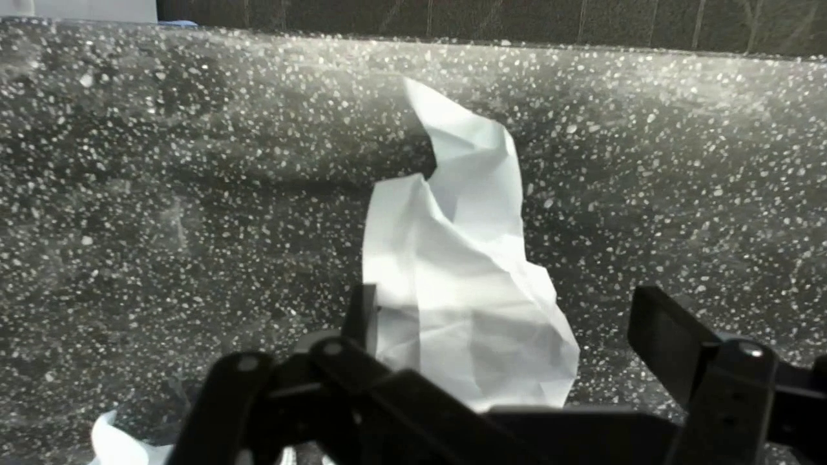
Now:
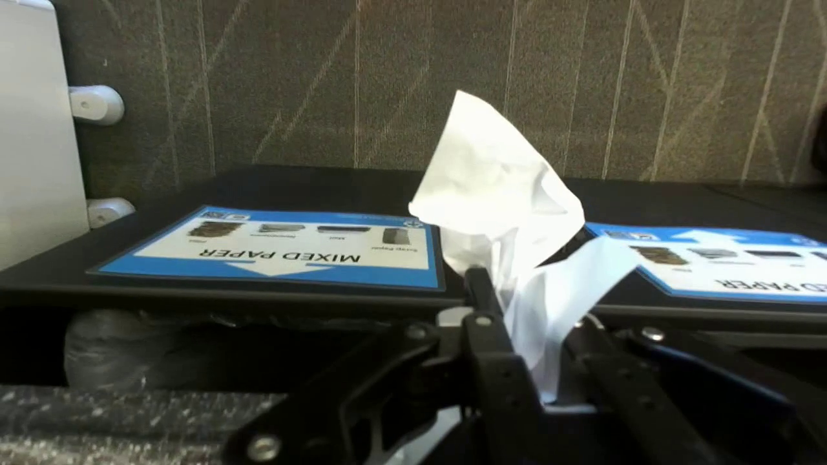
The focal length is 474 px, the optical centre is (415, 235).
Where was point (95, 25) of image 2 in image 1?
out of view
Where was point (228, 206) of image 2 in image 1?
hidden
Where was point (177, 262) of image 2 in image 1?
hidden
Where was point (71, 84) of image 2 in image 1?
[160, 20]
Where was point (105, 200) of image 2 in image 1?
hidden
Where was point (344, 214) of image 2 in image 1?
hidden
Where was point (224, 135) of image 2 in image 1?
hidden
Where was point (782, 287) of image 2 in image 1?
out of view
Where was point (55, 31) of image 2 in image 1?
out of view
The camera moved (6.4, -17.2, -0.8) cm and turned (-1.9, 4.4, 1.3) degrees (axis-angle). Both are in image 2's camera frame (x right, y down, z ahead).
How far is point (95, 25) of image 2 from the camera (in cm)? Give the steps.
Match in image 1: out of view, so can't triangulate
Estimated depth ≈ 92.4 cm
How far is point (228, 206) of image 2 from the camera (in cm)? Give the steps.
Match in image 1: hidden, so can't triangulate
Estimated depth ≈ 60.8 cm
